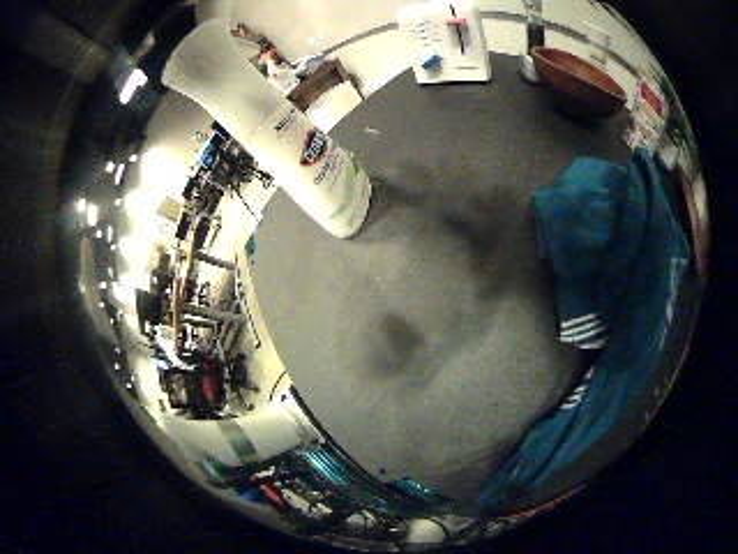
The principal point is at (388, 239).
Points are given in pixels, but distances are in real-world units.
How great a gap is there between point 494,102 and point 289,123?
31.3 cm

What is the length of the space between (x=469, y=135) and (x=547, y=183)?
125mm

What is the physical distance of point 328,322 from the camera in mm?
187

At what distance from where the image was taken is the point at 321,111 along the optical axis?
0.686 m

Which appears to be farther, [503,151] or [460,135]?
[460,135]

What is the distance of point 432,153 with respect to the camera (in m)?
0.225

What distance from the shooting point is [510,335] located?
0.385ft

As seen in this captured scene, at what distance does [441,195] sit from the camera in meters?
0.196

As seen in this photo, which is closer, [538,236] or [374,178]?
[538,236]

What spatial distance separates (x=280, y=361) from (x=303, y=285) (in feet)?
0.426

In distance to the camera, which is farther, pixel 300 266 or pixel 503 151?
pixel 300 266

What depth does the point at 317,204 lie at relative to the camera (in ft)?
0.533

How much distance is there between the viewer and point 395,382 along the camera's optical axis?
0.136 metres

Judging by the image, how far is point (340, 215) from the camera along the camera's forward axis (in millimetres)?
185

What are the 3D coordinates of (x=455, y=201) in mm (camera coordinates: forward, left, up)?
(186, -71, 34)

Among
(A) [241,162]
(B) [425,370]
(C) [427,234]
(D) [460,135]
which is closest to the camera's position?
(B) [425,370]

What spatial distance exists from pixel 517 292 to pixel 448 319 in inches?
2.70

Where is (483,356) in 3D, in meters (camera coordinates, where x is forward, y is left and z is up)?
(0.120, -0.080, -0.109)

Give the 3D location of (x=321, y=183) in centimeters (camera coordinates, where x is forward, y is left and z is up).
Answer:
(15.1, 6.5, 4.5)

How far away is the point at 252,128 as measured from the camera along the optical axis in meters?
0.089

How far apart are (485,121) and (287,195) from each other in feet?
1.296

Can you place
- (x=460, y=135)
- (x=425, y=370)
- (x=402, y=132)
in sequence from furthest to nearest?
(x=402, y=132)
(x=460, y=135)
(x=425, y=370)

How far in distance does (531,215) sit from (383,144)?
23.9 cm
